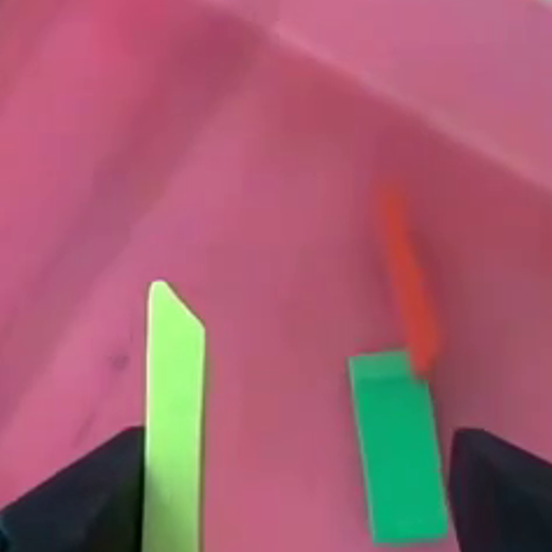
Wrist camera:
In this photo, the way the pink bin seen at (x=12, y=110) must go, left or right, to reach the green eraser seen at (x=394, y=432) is right.
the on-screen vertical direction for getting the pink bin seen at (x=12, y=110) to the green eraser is down
